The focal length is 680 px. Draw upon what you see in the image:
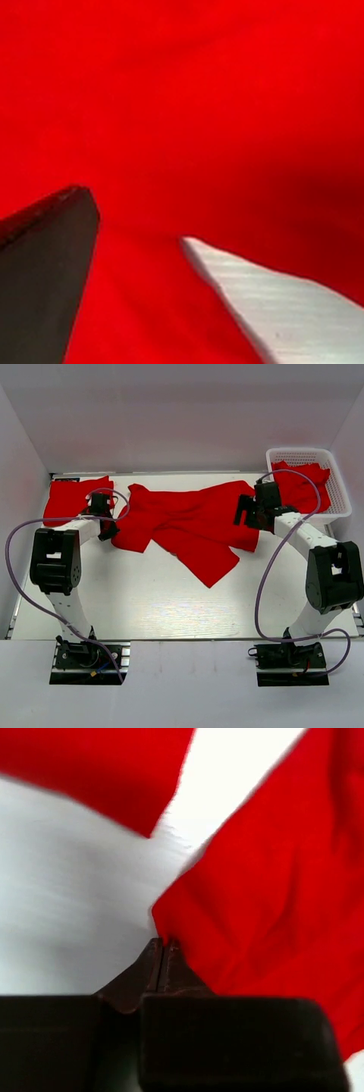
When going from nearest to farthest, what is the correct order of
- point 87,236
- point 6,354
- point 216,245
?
point 6,354 < point 87,236 < point 216,245

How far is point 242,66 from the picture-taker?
228mm

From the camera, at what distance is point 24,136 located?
26.4cm

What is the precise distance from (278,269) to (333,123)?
57 mm

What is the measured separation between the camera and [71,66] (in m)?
0.249

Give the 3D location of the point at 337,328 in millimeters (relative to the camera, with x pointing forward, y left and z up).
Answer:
(241, -56, -53)

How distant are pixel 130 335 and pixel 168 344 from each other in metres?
0.015

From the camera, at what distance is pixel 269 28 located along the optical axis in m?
0.221

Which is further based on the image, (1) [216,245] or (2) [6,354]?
(1) [216,245]

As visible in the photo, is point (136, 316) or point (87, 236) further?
point (136, 316)

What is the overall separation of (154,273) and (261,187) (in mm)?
54

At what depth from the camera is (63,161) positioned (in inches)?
10.28

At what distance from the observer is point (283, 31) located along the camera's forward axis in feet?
0.721

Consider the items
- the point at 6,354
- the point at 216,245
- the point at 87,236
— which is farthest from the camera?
the point at 216,245

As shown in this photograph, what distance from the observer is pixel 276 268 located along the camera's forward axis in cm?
24.2

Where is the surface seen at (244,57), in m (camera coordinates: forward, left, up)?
(0.227, -0.021, 0.042)

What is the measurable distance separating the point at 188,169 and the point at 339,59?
6.7 centimetres

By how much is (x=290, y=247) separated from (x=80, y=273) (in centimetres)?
10.6

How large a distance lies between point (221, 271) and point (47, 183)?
2.88 inches

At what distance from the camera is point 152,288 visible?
0.858ft

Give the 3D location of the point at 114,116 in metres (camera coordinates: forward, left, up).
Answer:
(0.249, 0.023, 0.024)

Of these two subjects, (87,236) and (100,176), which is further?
(100,176)

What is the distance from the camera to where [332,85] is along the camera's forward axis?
0.717ft
